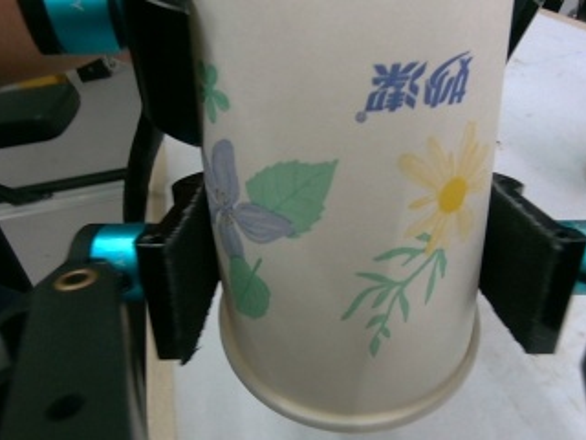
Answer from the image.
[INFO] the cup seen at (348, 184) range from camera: 6.6 centimeters.
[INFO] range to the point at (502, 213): 8.9 centimeters.
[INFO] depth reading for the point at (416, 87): 5.9 centimeters.
